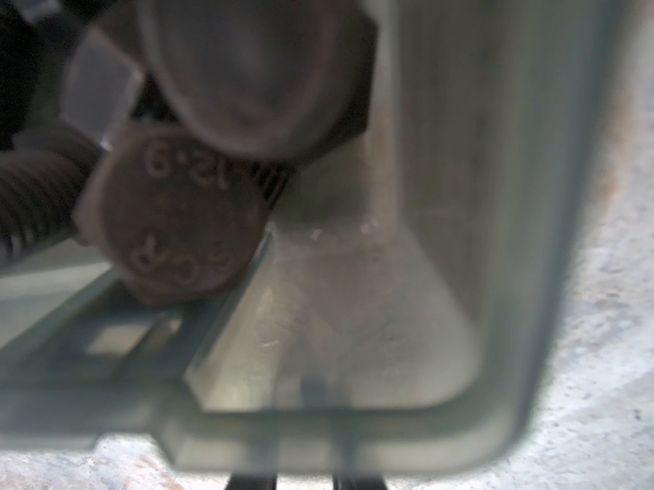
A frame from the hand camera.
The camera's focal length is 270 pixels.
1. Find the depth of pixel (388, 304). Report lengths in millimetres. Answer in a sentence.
Measured from the camera, pixel (388, 304) is 85 millimetres away.
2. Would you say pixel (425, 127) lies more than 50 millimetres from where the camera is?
yes
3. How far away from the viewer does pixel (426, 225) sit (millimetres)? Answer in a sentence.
The camera sees pixel (426, 225) at a depth of 75 millimetres.
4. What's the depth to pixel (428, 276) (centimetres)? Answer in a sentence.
From where the picture was taken, pixel (428, 276) is about 8.1 centimetres away.
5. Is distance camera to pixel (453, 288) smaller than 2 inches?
no
